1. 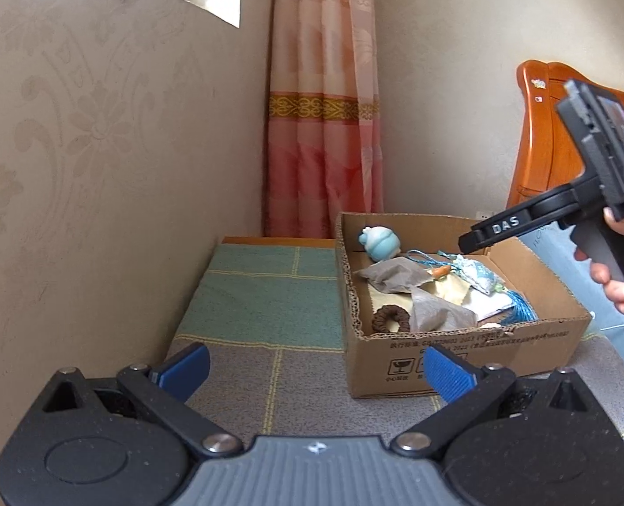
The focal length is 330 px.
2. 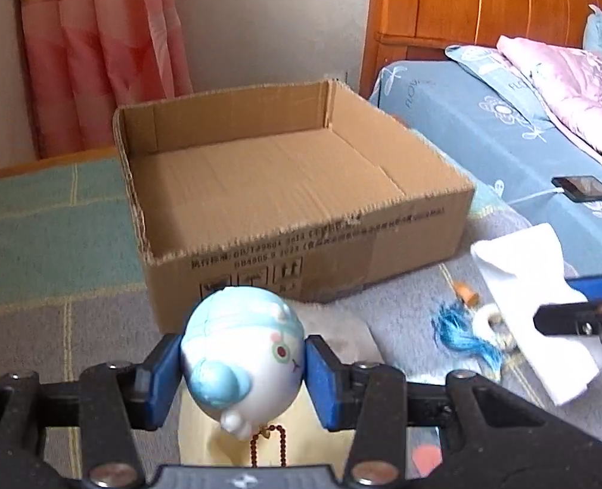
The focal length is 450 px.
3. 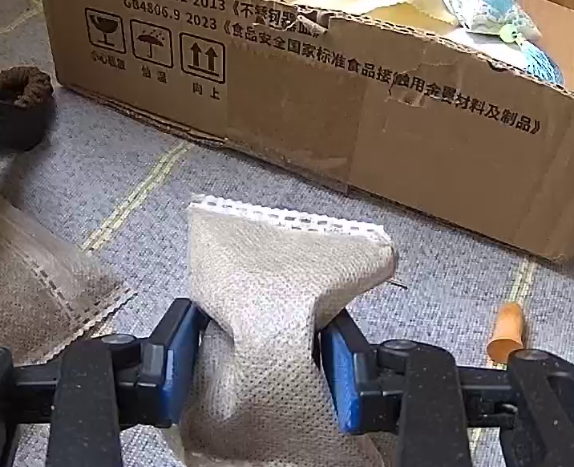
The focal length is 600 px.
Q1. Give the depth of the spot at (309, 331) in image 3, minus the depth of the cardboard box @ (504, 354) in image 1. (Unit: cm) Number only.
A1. -12.8

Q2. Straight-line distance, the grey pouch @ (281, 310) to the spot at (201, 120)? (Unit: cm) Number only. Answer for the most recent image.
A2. 14.7

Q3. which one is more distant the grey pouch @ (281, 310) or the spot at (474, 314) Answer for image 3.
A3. spot at (474, 314)

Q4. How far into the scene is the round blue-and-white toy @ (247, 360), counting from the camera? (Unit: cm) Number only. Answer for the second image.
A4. 12.3

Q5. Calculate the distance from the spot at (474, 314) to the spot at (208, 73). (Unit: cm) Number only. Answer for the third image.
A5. 14.0

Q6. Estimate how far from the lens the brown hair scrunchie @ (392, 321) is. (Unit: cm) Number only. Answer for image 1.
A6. 32.8

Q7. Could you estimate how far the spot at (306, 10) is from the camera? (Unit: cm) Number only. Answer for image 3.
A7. 19.4

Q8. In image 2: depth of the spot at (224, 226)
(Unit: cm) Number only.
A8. 36.0

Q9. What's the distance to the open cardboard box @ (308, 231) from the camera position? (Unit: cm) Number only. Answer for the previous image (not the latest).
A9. 27.4

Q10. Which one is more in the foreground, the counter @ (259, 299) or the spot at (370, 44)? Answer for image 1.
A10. counter @ (259, 299)

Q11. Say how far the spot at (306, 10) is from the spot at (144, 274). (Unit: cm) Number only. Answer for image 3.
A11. 11.1

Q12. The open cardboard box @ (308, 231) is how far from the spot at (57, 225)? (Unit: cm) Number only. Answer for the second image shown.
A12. 24.5

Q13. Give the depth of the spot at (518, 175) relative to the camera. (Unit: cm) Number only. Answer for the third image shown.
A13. 20.4

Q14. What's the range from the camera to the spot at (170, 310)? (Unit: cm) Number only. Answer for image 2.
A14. 26.3

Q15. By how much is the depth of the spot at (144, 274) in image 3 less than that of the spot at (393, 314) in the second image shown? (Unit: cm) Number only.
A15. 11.3

